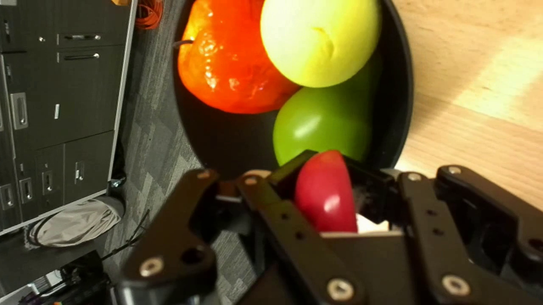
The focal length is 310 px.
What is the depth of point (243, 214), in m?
0.118
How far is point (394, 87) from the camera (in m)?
0.169
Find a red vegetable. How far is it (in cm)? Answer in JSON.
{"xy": [323, 193], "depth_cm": 11.7}
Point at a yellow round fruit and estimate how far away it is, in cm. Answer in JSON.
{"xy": [319, 33], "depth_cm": 13.3}
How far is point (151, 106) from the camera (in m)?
1.908
